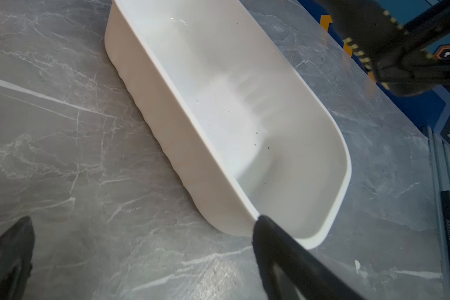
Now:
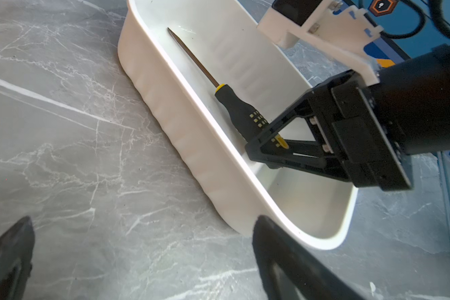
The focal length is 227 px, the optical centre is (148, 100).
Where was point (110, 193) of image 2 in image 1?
[91, 182]
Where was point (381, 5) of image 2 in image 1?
out of view
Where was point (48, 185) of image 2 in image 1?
[25, 176]
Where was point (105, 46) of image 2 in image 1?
[87, 34]
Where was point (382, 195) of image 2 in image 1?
[371, 176]
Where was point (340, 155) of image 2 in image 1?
moved
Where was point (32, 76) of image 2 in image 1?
[8, 67]
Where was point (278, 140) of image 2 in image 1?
moved
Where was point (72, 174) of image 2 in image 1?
[51, 165]
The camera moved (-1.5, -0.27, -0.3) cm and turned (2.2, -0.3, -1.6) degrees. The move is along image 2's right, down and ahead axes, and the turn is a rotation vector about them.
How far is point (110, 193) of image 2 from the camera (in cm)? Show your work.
Same point in image 1: (91, 182)
Lens distortion: small, but non-square pixels can throw off triangulation
Estimated depth ≈ 17.0 cm
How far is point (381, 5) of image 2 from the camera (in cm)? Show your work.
Same point in image 1: out of view, so can't triangulate
Estimated depth ≈ 54.2 cm
